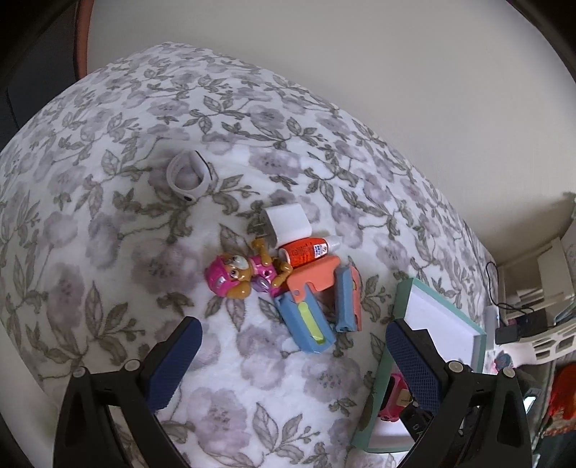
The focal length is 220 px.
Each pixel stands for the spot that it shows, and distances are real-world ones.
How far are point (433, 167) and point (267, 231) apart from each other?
1.497ft

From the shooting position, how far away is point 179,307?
0.584 feet

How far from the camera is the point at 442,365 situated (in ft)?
0.202

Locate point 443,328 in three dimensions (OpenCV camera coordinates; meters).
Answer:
(0.250, 0.125, 0.287)

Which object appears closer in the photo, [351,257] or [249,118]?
[351,257]

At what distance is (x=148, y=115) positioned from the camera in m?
0.235

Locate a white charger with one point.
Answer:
[288, 223]

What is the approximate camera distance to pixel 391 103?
363 mm

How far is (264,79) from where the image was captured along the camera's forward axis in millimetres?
365

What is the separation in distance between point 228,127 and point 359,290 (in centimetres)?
28.2

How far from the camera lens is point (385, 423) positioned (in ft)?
0.652

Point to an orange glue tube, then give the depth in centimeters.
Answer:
[305, 250], 22.4 centimeters

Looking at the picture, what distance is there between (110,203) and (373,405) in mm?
364

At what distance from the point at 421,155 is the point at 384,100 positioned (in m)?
0.155

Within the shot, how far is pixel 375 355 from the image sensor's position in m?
0.231

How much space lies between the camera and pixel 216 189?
233mm

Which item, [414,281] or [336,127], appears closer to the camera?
[414,281]

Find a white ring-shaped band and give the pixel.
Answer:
(187, 176)

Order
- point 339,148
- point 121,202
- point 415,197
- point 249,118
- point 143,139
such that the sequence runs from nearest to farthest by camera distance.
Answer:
point 121,202
point 143,139
point 249,118
point 339,148
point 415,197

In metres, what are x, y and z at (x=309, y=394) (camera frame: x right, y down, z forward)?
(0.018, 0.142, 0.190)
